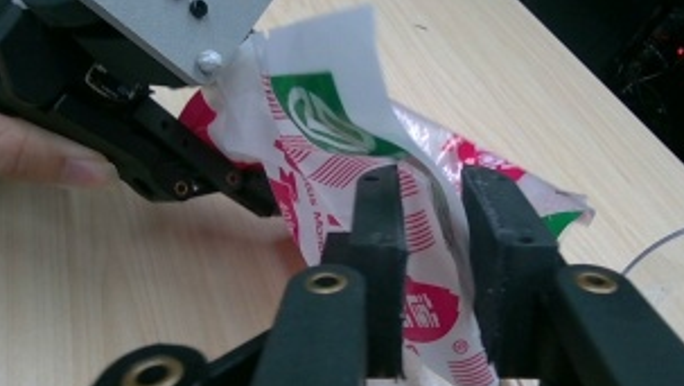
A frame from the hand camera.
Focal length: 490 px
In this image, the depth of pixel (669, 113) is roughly 166.7 cm.
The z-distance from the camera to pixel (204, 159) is 18.7 cm.
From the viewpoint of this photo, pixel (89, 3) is 10.8 cm away.
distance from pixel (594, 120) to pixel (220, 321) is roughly 42.7 cm
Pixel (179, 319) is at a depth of 23.4 cm.
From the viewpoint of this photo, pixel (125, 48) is 13.2 cm away.
